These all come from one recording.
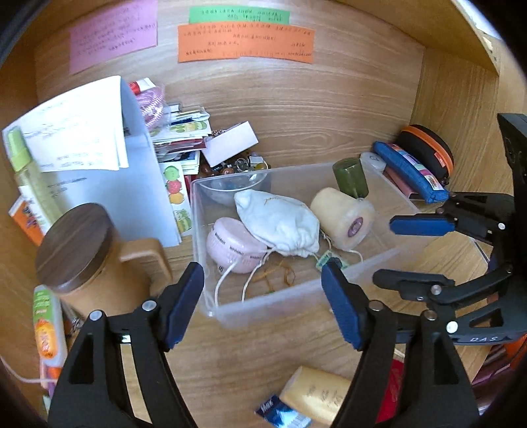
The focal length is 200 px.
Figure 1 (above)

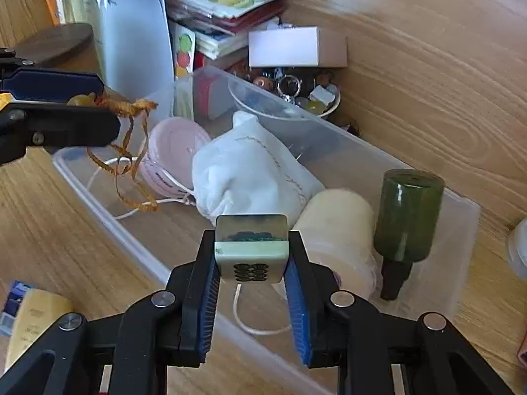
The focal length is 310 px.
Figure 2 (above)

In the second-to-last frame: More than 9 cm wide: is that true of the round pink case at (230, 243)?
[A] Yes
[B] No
B
